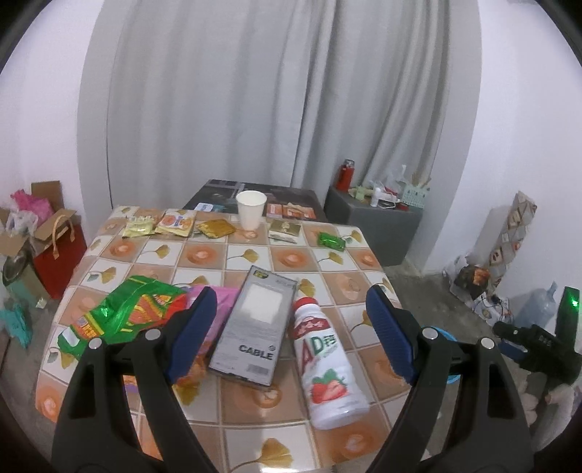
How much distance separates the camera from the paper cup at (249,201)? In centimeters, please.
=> The paper cup at (249,201) sits about 53.6cm away.
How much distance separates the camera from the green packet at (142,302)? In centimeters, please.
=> The green packet at (142,302) sits about 25.6cm away.
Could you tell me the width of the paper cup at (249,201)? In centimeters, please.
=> I'd estimate 6.1cm.
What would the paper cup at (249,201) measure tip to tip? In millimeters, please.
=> 101mm end to end.
